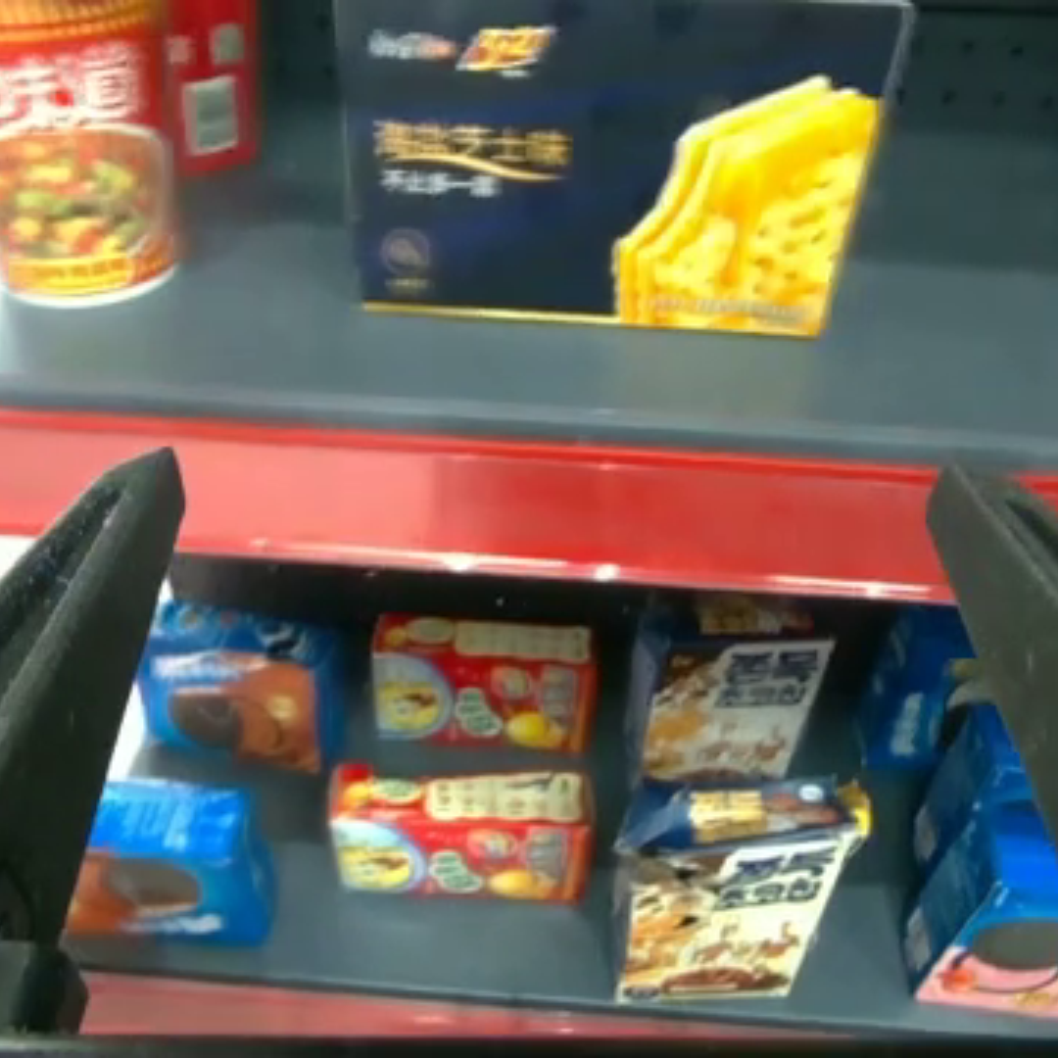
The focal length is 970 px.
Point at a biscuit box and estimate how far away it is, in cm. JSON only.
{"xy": [612, 145], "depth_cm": 27.8}
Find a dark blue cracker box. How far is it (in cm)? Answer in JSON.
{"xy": [174, 883], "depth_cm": 51.7}
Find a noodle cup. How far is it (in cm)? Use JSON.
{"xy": [45, 69], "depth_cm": 27.1}
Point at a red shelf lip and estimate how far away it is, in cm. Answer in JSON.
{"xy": [312, 495], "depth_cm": 27.8}
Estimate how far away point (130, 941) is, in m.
0.55
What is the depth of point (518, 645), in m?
0.61
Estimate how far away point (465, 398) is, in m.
0.28
